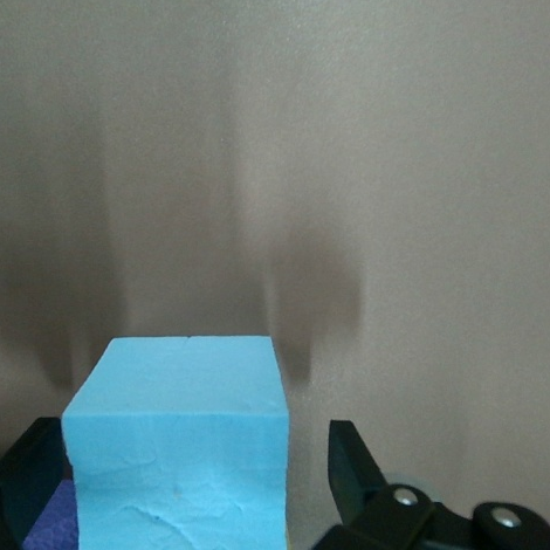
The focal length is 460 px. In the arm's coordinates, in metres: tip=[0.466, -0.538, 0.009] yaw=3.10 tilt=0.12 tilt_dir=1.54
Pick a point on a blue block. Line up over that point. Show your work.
Blue block: at (174, 426)
Going straight down, the gripper lands at: (195, 445)
Error right in the picture ≈ -0.001 m
Error up in the picture ≈ 0.032 m
Picture right, in the arm's axes = (cos(yaw), sin(yaw)) = (cos(3.10), sin(3.10)) = (-0.999, 0.042)
Picture up, in the arm's axes = (-sin(yaw), cos(yaw)) = (-0.042, -0.999)
Move = error right × picture right + error up × picture up = -0.001 × (-0.999, 0.042) + 0.032 × (-0.042, -0.999) = (0.000, -0.032) m
Target = tip + move = (0.466, -0.538) + (0.000, -0.032) = (0.466, -0.570) m
Length of the move = √(0.000² + (-0.032)²) = 0.032 m
Lined up to begin with (within 0.02 m)? 0.032 ≥ 0.02, so no
